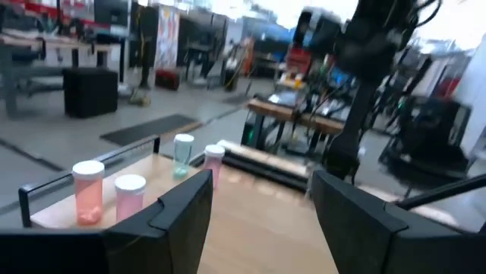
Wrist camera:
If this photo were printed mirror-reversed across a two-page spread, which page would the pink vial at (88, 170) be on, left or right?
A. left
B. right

B. right

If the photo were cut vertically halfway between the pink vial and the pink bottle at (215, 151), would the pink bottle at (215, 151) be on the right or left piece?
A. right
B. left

A. right

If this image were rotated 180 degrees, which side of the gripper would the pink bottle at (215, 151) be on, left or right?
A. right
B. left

A. right

